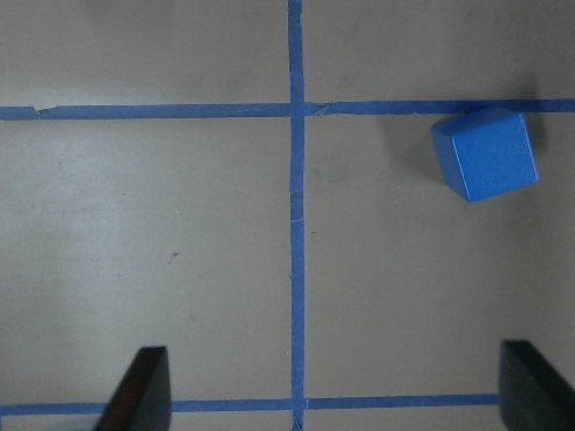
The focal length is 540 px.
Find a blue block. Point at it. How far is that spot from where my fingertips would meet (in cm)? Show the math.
Where the fingertips would meet: at (330, 355), depth ≈ 16.0 cm
Blue block: at (484, 150), depth ≈ 35.2 cm
Ahead = object depth - fingertip depth = 35.2 - 16.0 = 19.2 cm
Right of the fingertips ≈ 11.3 cm
Down from the fingertips ≈ -6.3 cm
Total distance = √(ahead² + right² + down²) = √(19.2² + 11.3² + (-6.3)²) = 23.2 cm
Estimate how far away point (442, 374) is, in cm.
43.7
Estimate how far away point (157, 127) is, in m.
0.40
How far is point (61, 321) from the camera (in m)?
0.42
